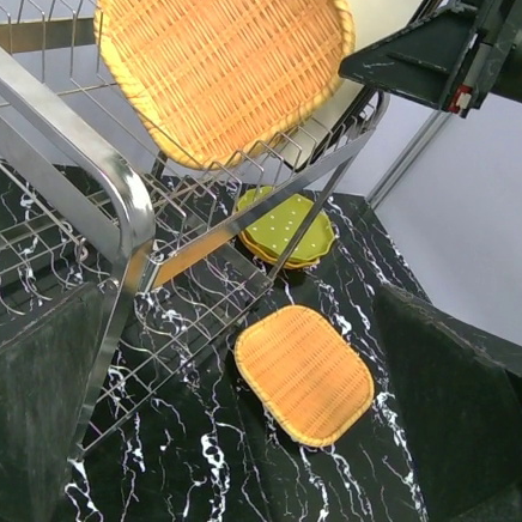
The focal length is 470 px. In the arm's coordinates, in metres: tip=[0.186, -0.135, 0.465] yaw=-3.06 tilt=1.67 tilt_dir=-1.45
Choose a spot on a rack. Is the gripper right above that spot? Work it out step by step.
Rack: pixel (18, 87)
Going straight down, the gripper lands: below the image
Gap right in the image ≈ -0.112 m
Gap up in the image ≈ 0.138 m
Image right, in the arm's axes = (cos(yaw), sin(yaw)) = (cos(-3.06), sin(-3.06)) = (-0.997, -0.082)
Image up, in the arm's axes = (-sin(yaw), cos(yaw)) = (0.082, -0.997)
Move = gap right * image right + gap up * image up = -0.112 * (-0.997, -0.082) + 0.138 * (0.082, -0.997) = (0.123, -0.128) m
New position = tip + move = (0.186, -0.135) + (0.123, -0.128) = (0.309, -0.263) m
Distance to move = sqrt(0.123^2 + (-0.128)^2) = 0.178 m
Lined up (within 0.02 m)? 0.178 >= 0.02, so no
